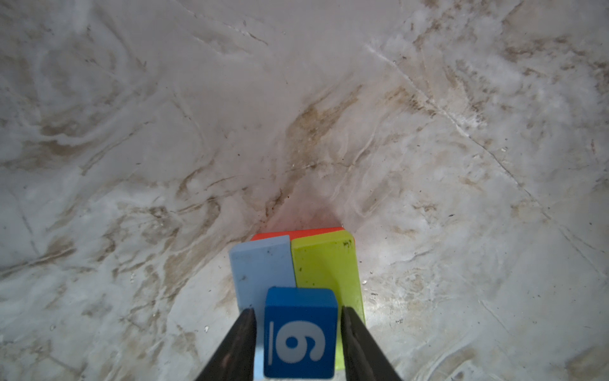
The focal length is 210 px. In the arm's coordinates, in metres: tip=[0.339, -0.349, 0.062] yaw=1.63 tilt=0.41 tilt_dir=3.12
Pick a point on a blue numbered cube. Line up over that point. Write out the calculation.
Blue numbered cube: at (300, 340)
Where the gripper would land: (298, 325)
Error right in the image: about 0.000 m
Error up in the image: about 0.000 m
Image right, in the arm's axes = (cos(yaw), sin(yaw)) = (cos(1.63), sin(1.63)) = (-0.059, 0.998)
Image up, in the arm's axes = (-sin(yaw), cos(yaw)) = (-0.998, -0.059)
Move = error right * image right + error up * image up = 0.000 * (-0.059, 0.998) + 0.000 * (-0.998, -0.059) = (0.000, 0.000) m
Target = tip + move = (0.339, -0.349) + (0.000, 0.000) = (0.339, -0.349) m
Distance to move = sqrt(0.000^2 + 0.000^2) = 0.000 m
Lined up before moving (within 0.02 m)? 0.000 < 0.02, so yes
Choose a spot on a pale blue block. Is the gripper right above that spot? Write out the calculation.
Pale blue block: at (261, 270)
Where the gripper would land: (298, 325)
Error right in the image: about -0.017 m
Error up in the image: about 0.020 m
Image right, in the arm's axes = (cos(yaw), sin(yaw)) = (cos(1.63), sin(1.63)) = (-0.059, 0.998)
Image up, in the arm's axes = (-sin(yaw), cos(yaw)) = (-0.998, -0.059)
Move = error right * image right + error up * image up = -0.017 * (-0.059, 0.998) + 0.020 * (-0.998, -0.059) = (-0.019, -0.018) m
Target = tip + move = (0.339, -0.349) + (-0.019, -0.018) = (0.320, -0.367) m
Distance to move = sqrt((-0.019)^2 + (-0.018)^2) = 0.026 m
Lined up (within 0.02 m)? 0.026 >= 0.02, so no
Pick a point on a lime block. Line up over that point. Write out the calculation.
Lime block: at (325, 268)
Where the gripper would land: (298, 325)
Error right in the image: about 0.012 m
Error up in the image: about 0.020 m
Image right, in the arm's axes = (cos(yaw), sin(yaw)) = (cos(1.63), sin(1.63)) = (-0.059, 0.998)
Image up, in the arm's axes = (-sin(yaw), cos(yaw)) = (-0.998, -0.059)
Move = error right * image right + error up * image up = 0.012 * (-0.059, 0.998) + 0.020 * (-0.998, -0.059) = (-0.021, 0.011) m
Target = tip + move = (0.339, -0.349) + (-0.021, 0.011) = (0.318, -0.338) m
Distance to move = sqrt((-0.021)^2 + 0.011^2) = 0.024 m
Lined up before moving (within 0.02 m)? 0.024 >= 0.02, so no
